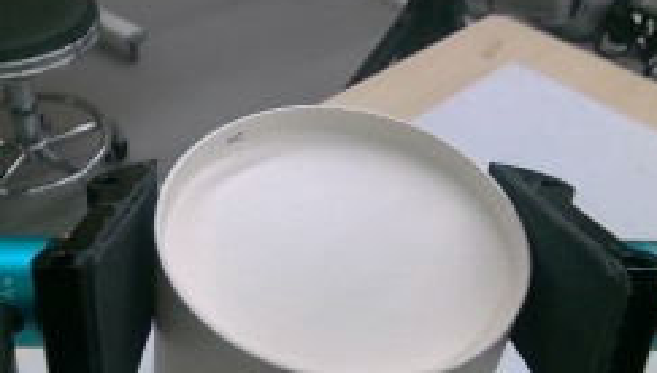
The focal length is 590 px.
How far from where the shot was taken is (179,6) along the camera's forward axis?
1.862 metres

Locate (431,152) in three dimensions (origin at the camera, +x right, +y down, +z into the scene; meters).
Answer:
(0.016, -0.005, 0.096)

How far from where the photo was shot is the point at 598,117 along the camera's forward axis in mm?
488

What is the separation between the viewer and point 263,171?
0.293 ft

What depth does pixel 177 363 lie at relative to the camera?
75 mm

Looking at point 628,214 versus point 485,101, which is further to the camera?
point 485,101

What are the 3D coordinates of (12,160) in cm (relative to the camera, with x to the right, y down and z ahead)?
(-68.5, -5.6, 120.8)

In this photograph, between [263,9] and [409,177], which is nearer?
[409,177]

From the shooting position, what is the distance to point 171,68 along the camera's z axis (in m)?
1.601

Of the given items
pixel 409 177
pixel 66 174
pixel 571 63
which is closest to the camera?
pixel 409 177

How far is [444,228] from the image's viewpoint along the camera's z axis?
0.086 meters

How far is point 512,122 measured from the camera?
1.529 feet

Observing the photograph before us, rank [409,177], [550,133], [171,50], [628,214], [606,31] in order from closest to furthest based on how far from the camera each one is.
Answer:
[409,177] < [628,214] < [550,133] < [171,50] < [606,31]

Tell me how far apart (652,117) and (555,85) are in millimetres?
87

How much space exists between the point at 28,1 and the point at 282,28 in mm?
980

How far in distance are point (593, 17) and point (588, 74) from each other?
4.551ft

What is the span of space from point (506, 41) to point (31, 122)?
938mm

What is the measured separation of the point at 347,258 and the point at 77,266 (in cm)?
3.5

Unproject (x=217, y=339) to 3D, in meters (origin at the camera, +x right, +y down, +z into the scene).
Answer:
(-0.013, 0.017, 0.066)

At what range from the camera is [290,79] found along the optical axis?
5.360ft

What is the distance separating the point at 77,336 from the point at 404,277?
0.042 metres

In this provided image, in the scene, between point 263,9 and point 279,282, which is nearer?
point 279,282

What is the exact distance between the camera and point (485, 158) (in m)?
0.428
